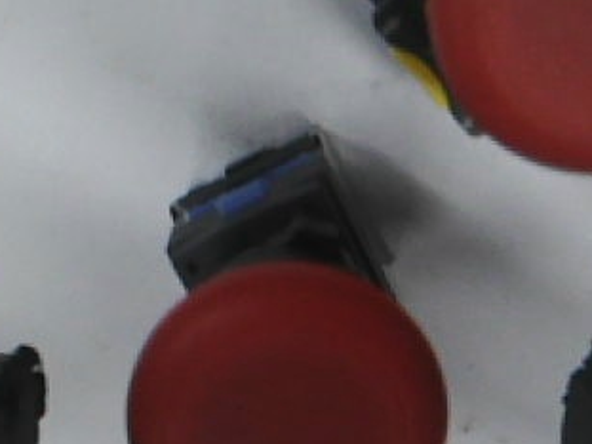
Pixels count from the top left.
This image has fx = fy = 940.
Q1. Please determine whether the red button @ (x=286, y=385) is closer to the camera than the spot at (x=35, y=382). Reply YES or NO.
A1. YES

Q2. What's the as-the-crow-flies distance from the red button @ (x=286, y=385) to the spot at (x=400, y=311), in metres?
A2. That's roughly 0.016m.

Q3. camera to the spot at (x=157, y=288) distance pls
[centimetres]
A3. 18.9cm from the camera.

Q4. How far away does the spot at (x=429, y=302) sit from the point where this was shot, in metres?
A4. The depth is 0.189m.

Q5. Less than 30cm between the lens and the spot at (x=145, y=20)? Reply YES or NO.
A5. YES

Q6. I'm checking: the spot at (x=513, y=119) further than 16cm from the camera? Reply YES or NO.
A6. NO

